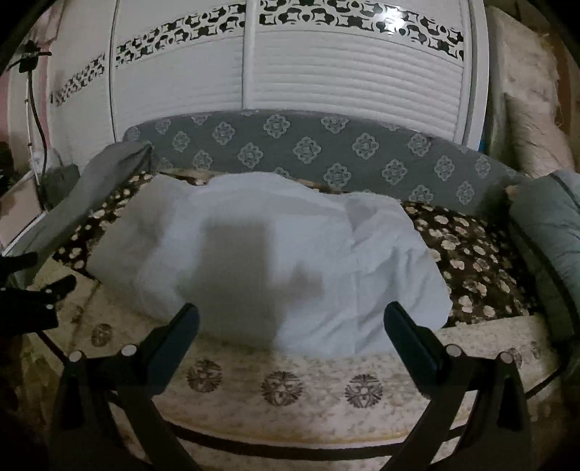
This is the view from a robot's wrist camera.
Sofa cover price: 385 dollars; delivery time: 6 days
Operator: Which is closer: the point at pixel (x=479, y=254), the point at pixel (x=283, y=388)?
Robot: The point at pixel (x=283, y=388).
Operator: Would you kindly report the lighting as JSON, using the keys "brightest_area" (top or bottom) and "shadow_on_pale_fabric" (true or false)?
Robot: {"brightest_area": "top", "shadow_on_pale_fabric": true}
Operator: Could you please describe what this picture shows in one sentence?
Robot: A pale piece of fabric lies spread over a sofa with patterned covers, with two dark gripper fingers reaching in from the bottom of the view.
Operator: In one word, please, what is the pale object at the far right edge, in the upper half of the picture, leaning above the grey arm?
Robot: Cushion
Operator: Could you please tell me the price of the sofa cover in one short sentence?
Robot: The sofa cover costs 385 dollars.
Operator: Is the gap between the camera and the point at pixel (x=297, y=145) smaller than 40 inches?
Robot: Yes.
